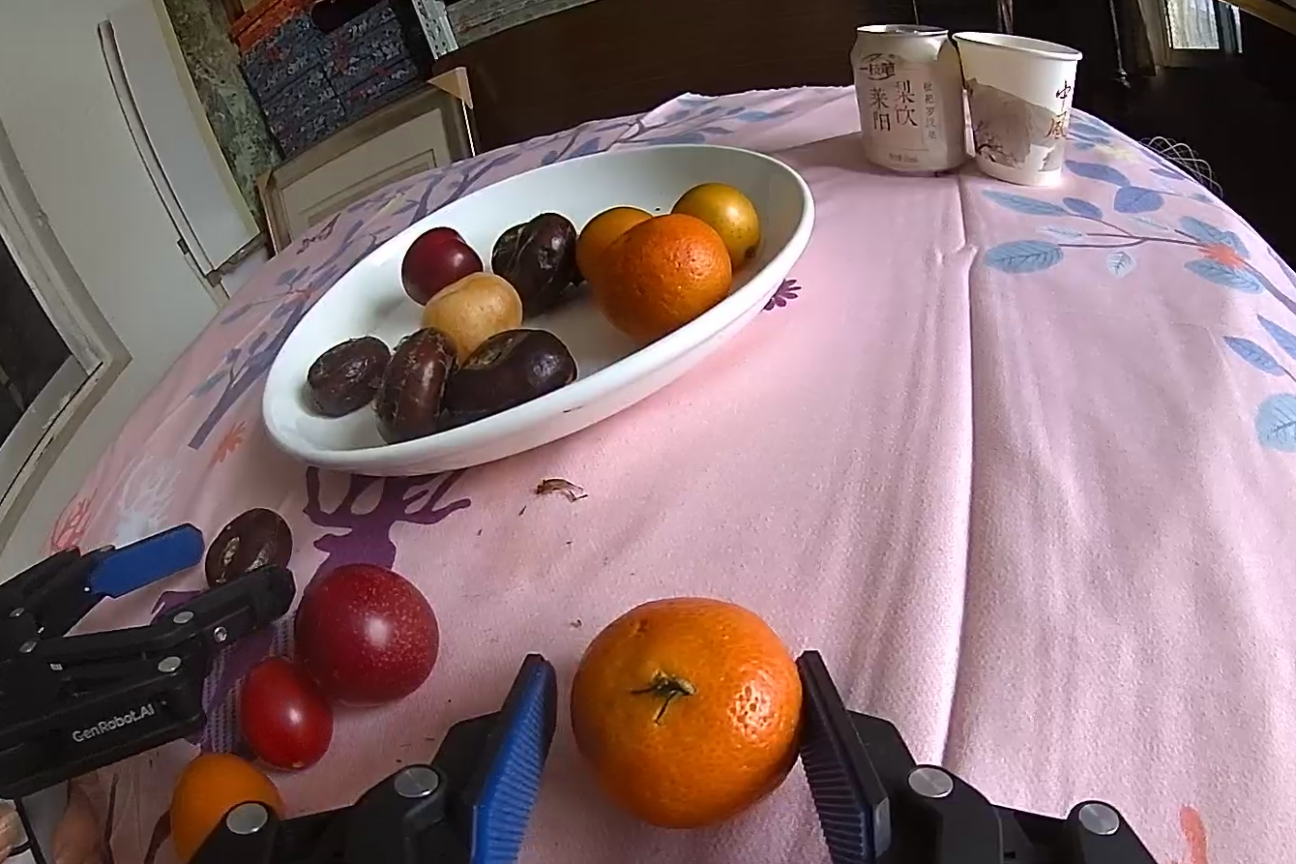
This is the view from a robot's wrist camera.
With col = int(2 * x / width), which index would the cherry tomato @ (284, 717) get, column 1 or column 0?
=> column 0
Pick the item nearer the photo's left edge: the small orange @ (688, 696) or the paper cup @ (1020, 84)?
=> the small orange
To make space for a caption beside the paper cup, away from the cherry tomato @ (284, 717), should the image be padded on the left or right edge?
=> right
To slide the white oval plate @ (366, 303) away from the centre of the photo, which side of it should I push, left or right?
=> right
